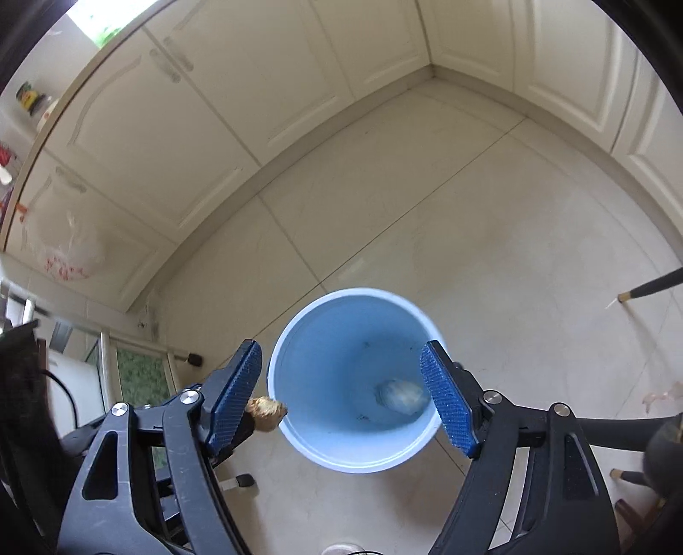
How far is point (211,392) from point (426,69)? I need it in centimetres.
130.2 cm
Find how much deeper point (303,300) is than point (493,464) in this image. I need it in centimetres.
61.8 cm
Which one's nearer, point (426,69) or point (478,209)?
point (478,209)
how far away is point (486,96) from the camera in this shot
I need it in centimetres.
74.1 cm
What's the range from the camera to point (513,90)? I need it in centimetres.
60.3 cm
